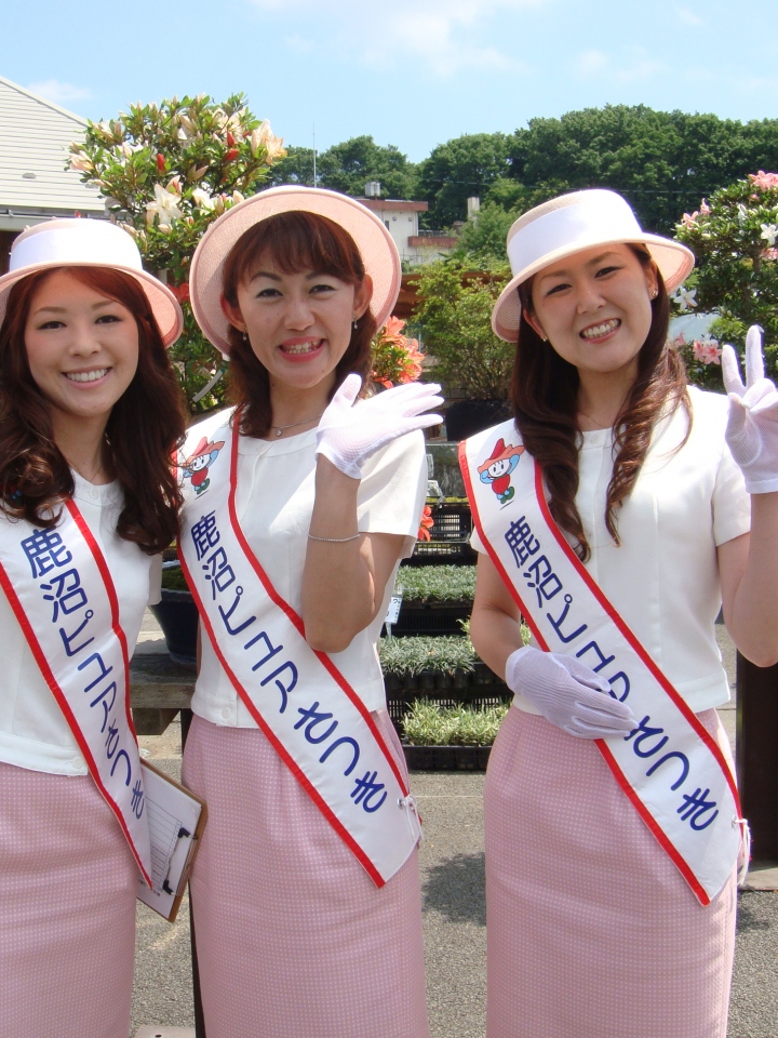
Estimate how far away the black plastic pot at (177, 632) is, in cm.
233.0
